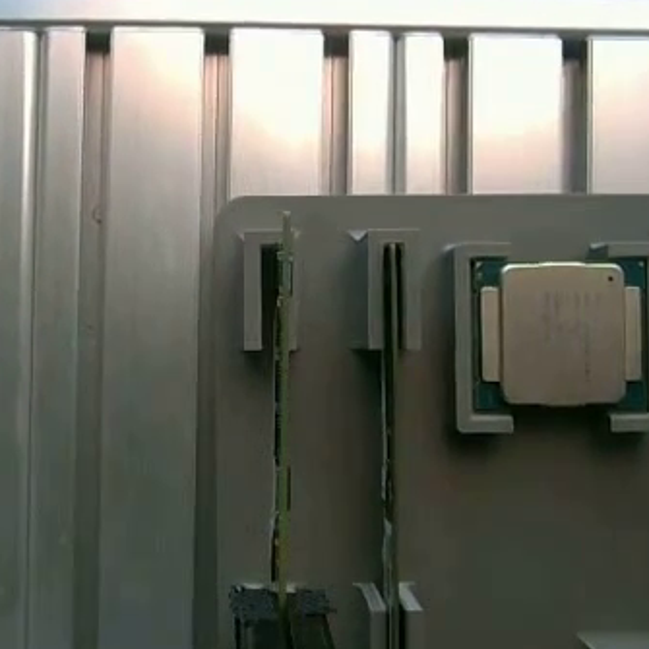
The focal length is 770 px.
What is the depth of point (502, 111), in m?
0.253
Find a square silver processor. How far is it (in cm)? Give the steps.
Position in the image: (564, 309)
Endpoints: (562, 264), (562, 405)
Span in the image = 405 − 264 = 141 px
Real span ≈ 4.3 cm
Depth = focal length × real span / span in the image = 770 × 4.3 / 141 = 23.5 cm
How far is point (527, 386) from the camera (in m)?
0.231
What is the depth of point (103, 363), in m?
0.250
